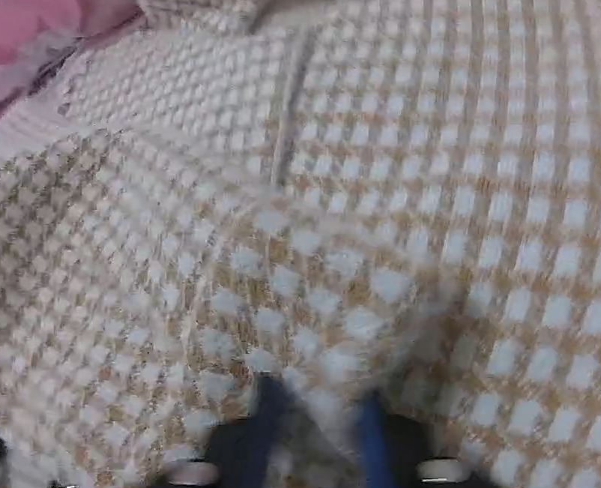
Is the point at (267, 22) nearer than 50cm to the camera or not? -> yes
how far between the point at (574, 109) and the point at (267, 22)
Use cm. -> 13.8cm
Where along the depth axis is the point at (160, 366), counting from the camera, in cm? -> 12.5cm
